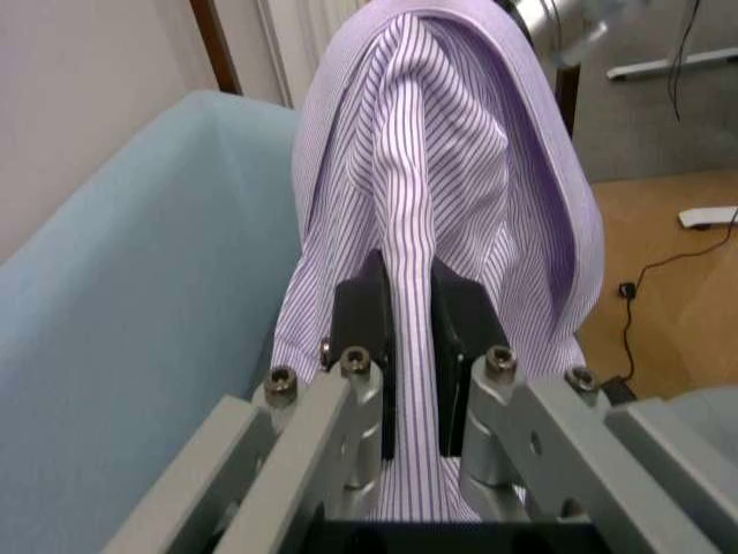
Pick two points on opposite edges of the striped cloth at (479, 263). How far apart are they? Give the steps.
Real span ≈ 14.6 cm
Edge pixels: (302, 246), (600, 276)
Span in pixels = sqrt((600 - 302)^2 + (276 - 246)^2) = 300 px
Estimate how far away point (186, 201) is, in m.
0.659
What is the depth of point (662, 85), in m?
1.775
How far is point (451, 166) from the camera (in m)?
0.158
